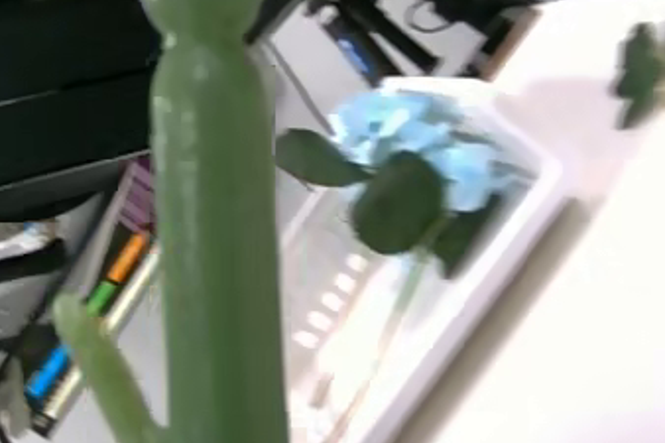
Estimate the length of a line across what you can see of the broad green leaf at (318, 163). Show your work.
Real span ≈ 4.3 cm
Edge pixels: (307, 182), (332, 142)
Apparent span = √((332 - 307)² + (182 - 142)²) = 47 px
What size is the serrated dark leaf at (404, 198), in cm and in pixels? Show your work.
Real span ≈ 8.6 cm
Edge pixels: (368, 247), (430, 166)
Apparent span = √((430 - 368)² + (247 - 166)²) = 102 px
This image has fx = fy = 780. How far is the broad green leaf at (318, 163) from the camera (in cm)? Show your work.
Distance = focal length × real span / apparent span = 780 × 4.3 / 47 = 71.4 cm
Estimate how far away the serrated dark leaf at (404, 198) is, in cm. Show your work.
Distance = focal length × real span / apparent span = 780 × 8.6 / 102 = 65.8 cm
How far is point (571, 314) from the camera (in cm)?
52.0
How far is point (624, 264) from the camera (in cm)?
50.4
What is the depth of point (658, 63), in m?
0.60
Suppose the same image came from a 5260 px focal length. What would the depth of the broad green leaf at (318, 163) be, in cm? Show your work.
Distance = focal length × real span / apparent span = 5260 × 4.3 / 47 = 481.2 cm
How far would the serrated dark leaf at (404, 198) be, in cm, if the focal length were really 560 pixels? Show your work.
Distance = focal length × real span / apparent span = 560 × 8.6 / 102 = 47.2 cm
